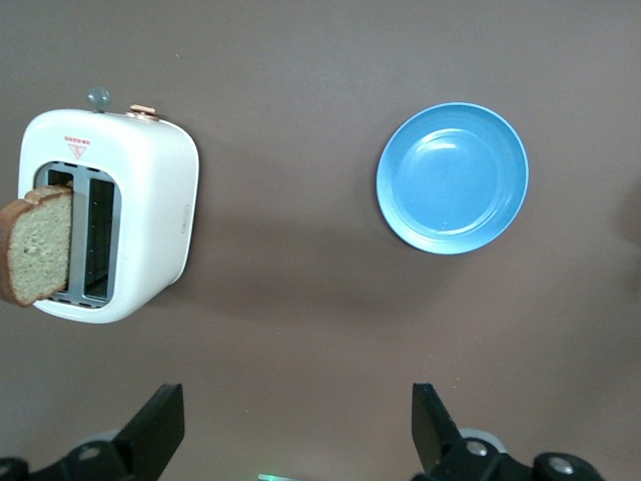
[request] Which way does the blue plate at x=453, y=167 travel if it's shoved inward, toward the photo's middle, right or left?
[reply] Left.
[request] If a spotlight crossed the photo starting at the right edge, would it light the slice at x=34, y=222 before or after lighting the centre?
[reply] After.
